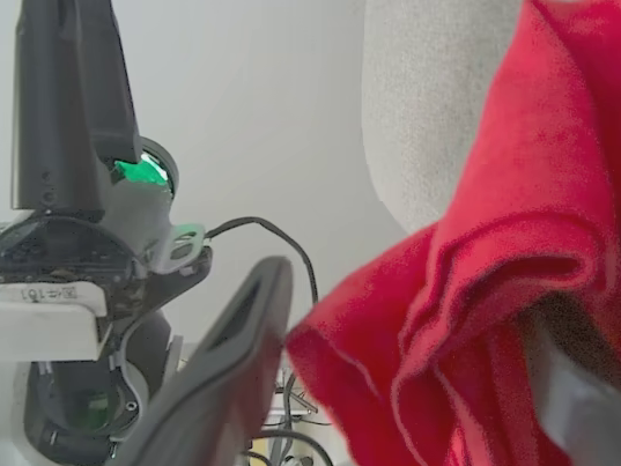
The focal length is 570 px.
In camera coordinates, the spot at pixel (81,113) has a depth of 188 mm.
In this image, the depth of the spot at pixel (54,141) is roughly 185 mm.
The spot at pixel (483,5) and the spot at pixel (175,426) differ in depth, and the closer of them is the spot at pixel (175,426).
From the lens, the spot at pixel (2,267) is about 194 mm away.
